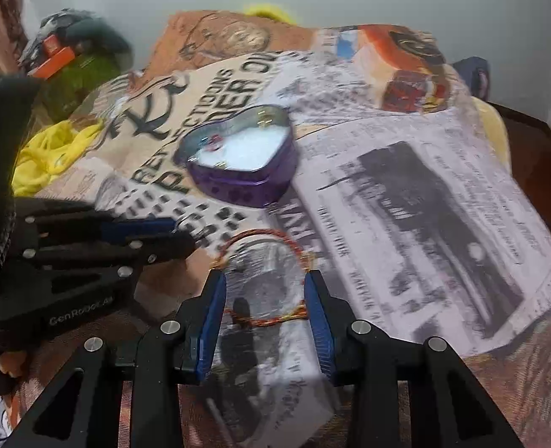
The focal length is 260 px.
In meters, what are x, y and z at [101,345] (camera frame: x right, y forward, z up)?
(-0.054, 0.062, -0.039)

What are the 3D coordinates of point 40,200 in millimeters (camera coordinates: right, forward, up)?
(-162, 124, 14)

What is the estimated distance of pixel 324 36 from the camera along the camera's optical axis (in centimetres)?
56.5

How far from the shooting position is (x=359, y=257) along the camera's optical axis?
0.147 m

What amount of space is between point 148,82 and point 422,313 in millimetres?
635

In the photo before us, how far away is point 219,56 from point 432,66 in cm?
46.0

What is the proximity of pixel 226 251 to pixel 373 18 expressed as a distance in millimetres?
1409

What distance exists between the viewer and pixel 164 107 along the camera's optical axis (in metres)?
0.287

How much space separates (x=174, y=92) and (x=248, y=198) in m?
0.227

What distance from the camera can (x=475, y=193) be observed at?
0.163 meters

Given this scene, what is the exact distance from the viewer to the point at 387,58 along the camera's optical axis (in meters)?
0.432

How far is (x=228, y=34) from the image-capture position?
1.556ft

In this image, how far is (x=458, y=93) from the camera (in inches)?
11.94

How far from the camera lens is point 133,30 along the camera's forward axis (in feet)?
3.604

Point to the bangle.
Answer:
(266, 237)

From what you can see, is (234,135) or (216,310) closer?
(216,310)

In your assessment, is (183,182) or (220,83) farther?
(220,83)

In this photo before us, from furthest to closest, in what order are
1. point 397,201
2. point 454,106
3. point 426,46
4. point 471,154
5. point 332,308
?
1. point 426,46
2. point 454,106
3. point 471,154
4. point 397,201
5. point 332,308
